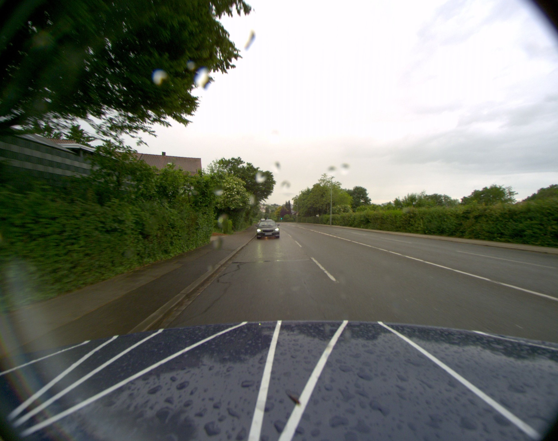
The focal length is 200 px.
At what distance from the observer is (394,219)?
2168cm

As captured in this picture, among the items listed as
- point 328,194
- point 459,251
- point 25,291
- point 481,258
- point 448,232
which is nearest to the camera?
point 25,291

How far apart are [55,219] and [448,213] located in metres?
21.0

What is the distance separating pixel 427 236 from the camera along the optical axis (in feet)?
47.9

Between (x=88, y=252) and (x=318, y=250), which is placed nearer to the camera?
(x=88, y=252)

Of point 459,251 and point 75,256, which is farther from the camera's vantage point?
point 459,251

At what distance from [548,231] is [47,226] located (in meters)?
17.9

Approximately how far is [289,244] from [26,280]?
9.86m

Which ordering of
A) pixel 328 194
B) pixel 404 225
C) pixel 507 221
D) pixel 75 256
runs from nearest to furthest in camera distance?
1. pixel 75 256
2. pixel 507 221
3. pixel 404 225
4. pixel 328 194

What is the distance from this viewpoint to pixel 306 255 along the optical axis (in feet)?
27.0

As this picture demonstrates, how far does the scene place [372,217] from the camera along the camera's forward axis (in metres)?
26.6

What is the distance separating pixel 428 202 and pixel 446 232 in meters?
13.2

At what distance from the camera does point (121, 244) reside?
5.07 meters

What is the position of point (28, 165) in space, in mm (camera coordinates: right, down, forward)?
(-7418, -1692, 5789)

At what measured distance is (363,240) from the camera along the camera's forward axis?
40.5 feet

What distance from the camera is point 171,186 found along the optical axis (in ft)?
33.3

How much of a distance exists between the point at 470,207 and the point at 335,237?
9.62m

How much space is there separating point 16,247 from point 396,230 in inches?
977

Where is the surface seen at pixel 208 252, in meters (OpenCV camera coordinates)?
(-3.44, 1.44, 9.37)

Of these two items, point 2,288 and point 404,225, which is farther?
point 404,225

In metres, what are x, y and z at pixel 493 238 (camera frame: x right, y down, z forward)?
(12.94, 0.95, 11.89)

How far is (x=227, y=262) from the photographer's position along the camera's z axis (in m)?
7.50

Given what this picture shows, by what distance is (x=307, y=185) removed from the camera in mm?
78690
